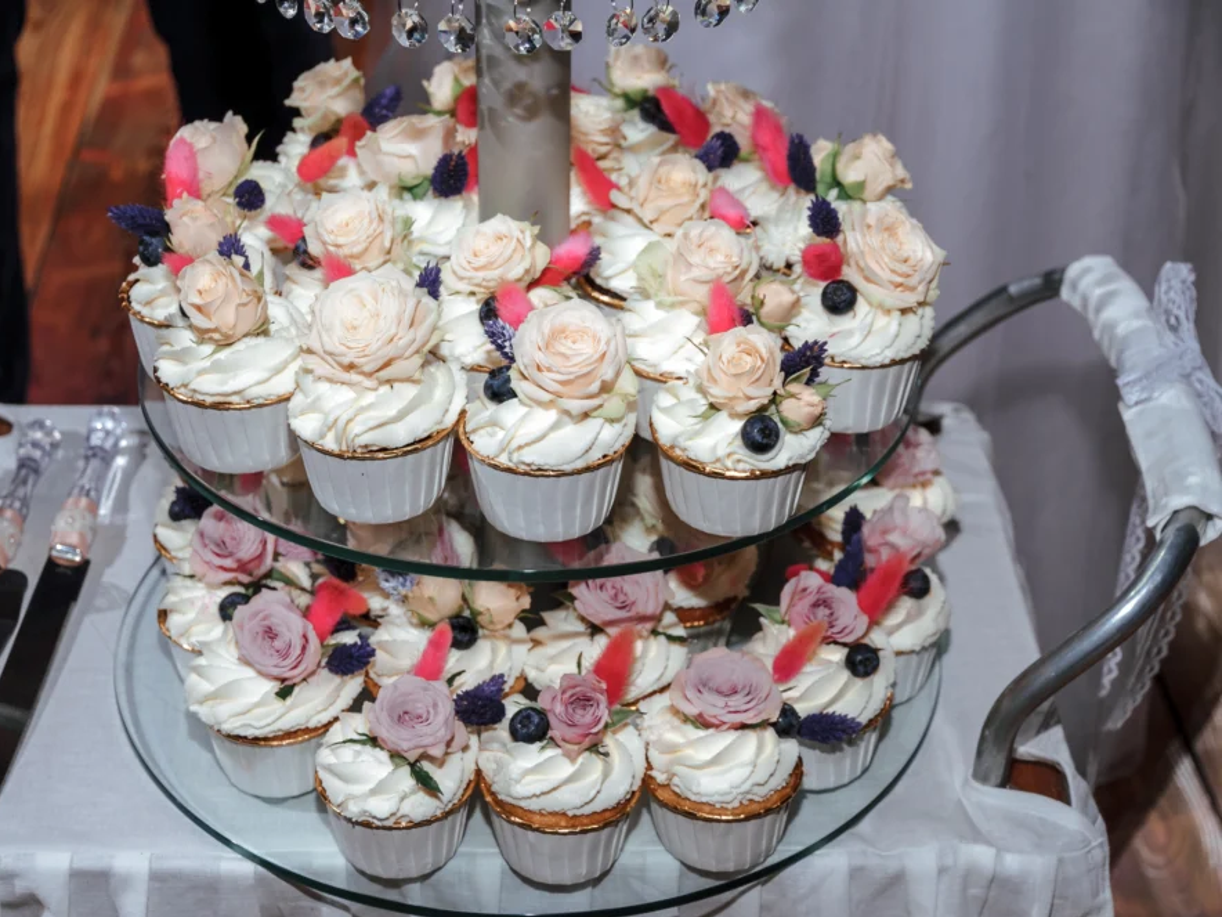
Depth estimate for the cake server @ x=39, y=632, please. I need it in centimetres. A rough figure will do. 113 cm
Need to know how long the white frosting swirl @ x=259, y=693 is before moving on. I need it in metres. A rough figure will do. 0.07 m
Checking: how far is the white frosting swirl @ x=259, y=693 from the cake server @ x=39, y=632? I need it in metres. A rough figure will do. 0.17 m
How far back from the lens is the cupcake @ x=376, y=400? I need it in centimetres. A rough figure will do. 94 cm
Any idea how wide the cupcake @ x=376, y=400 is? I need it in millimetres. 69 mm
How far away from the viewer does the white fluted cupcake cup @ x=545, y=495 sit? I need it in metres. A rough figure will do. 0.95 m
